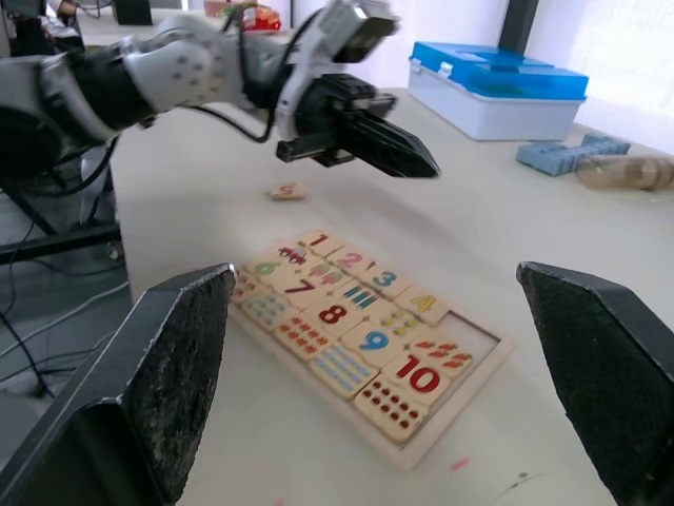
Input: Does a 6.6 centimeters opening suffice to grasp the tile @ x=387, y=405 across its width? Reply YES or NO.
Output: YES.
